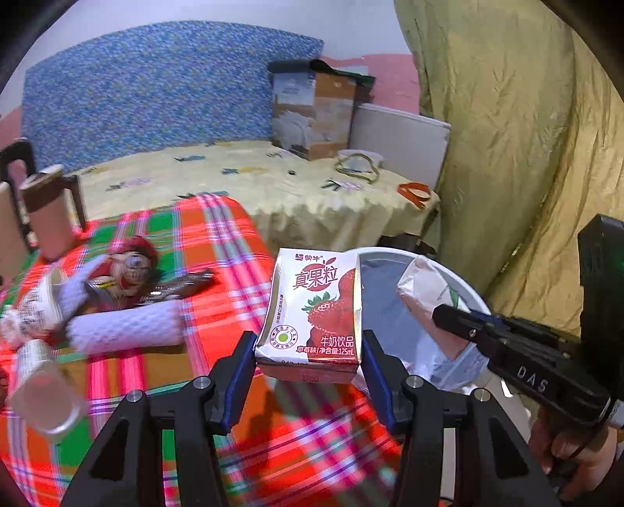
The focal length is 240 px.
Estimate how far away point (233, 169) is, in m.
0.85
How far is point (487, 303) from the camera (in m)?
0.90
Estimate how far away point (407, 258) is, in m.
0.35
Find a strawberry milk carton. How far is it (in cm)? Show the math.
Location: (311, 337)
Endpoints: (267, 313), (360, 319)
Apparent size = sqrt((360 - 267)**2 + (319 - 313)**2) = 93 px
True size ~ 4.8 cm
Distance = focal length * true size / apparent size = 240 * 4.8 / 93 = 12.4 cm
